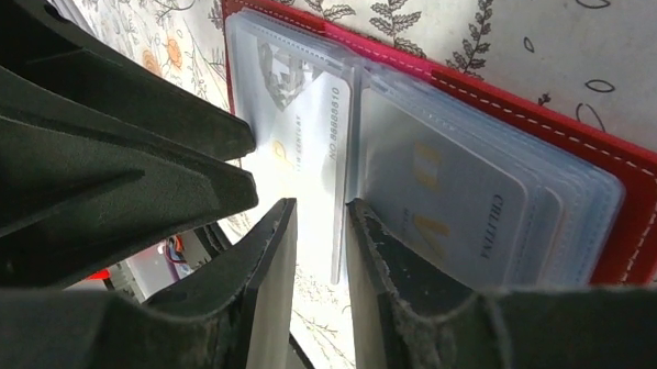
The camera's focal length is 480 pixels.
Q: how far sideways is the small red folding card holder at pixel (656,179) from the tool tip
A: 0.060 metres to the right.
